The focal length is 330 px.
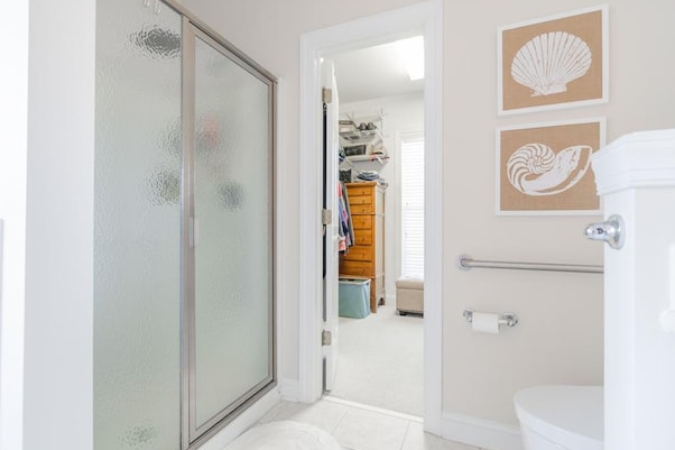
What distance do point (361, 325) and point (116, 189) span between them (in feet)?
8.96

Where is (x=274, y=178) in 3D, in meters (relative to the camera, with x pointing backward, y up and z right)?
(-1.94, 0.27, -0.37)

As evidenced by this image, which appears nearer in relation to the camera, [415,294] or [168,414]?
[168,414]

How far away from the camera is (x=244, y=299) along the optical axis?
1.73m

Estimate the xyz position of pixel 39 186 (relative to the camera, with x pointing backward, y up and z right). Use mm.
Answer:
(-495, 57, -450)

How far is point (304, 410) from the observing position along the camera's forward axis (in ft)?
5.96

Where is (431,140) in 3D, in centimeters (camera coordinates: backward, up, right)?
(-163, 41, 46)

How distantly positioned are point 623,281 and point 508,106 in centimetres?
121

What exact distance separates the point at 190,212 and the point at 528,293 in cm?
151

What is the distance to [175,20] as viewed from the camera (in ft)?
4.30

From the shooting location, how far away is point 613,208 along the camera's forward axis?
1.89 feet

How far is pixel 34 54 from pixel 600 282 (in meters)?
1.84

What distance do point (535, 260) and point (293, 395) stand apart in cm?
146

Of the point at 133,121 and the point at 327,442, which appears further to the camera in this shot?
the point at 327,442

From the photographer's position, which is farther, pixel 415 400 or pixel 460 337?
pixel 415 400

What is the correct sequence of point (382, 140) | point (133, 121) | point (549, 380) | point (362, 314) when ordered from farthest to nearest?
point (382, 140) → point (362, 314) → point (549, 380) → point (133, 121)

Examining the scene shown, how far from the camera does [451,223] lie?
5.30ft

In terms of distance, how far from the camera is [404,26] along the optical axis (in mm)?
1716

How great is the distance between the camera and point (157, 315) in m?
1.25

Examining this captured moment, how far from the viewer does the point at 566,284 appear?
144 centimetres

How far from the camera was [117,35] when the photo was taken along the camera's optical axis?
111 centimetres

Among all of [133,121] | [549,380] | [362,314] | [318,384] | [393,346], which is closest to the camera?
[133,121]

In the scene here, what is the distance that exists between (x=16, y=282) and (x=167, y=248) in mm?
831
